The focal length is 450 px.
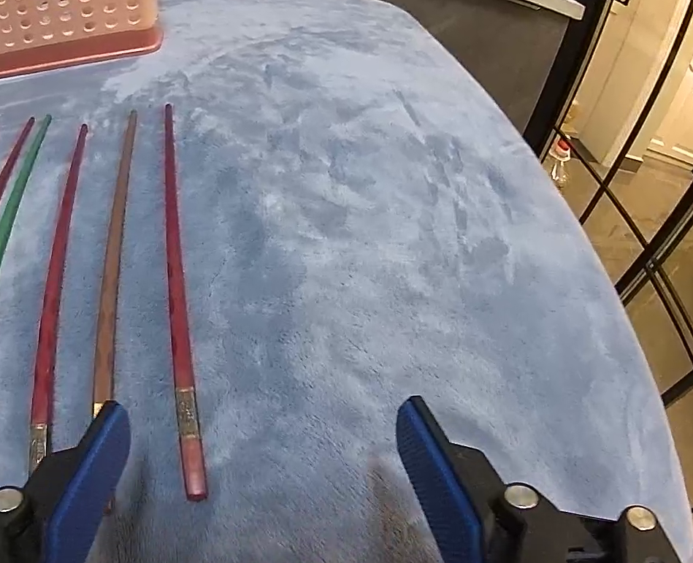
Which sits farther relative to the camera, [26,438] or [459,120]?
[459,120]

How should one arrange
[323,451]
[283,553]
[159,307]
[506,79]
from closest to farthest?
[283,553], [323,451], [159,307], [506,79]

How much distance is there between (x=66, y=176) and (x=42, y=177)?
16 millimetres

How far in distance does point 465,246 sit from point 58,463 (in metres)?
0.204

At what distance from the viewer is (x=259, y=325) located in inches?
6.91

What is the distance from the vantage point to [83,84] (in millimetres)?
278

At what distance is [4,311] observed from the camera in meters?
0.154

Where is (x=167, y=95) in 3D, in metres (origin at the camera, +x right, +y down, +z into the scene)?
(-0.119, -0.131, 0.276)

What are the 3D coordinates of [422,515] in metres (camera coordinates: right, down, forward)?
(0.029, 0.079, 0.140)

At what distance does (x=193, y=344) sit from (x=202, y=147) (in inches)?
5.09

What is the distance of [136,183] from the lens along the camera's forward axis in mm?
216

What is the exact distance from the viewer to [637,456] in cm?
17.0

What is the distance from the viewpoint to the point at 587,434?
0.173 metres

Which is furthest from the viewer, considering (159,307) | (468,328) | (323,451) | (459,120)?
(459,120)

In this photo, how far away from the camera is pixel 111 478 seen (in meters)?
0.089

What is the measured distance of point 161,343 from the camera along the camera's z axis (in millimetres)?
163

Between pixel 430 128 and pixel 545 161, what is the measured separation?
1.092 m

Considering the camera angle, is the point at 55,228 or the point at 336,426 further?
the point at 55,228

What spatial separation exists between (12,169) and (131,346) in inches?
6.11

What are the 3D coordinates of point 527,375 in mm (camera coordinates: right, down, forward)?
(81, 40, 186)

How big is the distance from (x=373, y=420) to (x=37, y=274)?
6.24 inches

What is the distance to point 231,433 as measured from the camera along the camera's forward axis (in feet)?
0.481

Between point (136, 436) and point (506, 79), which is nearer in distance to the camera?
point (136, 436)
